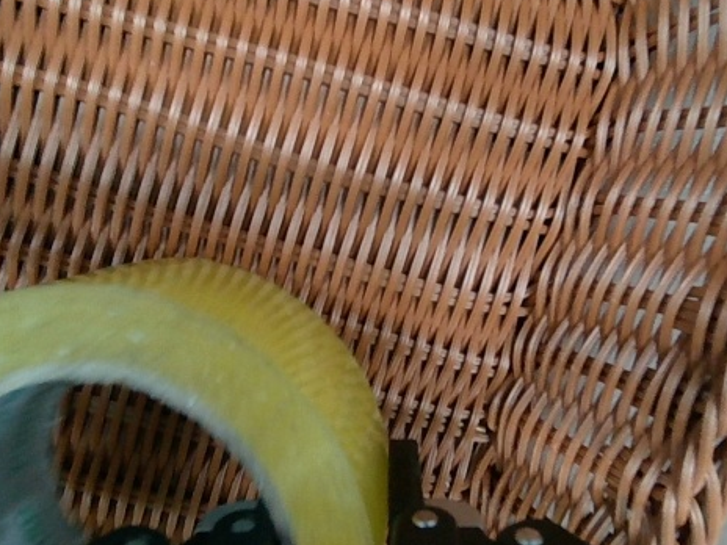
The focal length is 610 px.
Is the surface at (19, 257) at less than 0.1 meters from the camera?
No.
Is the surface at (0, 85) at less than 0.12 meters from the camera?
No.
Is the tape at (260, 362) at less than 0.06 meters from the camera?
No.
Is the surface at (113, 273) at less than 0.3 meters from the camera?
Yes.
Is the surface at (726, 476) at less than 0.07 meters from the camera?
No.
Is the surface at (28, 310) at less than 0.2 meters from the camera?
Yes.
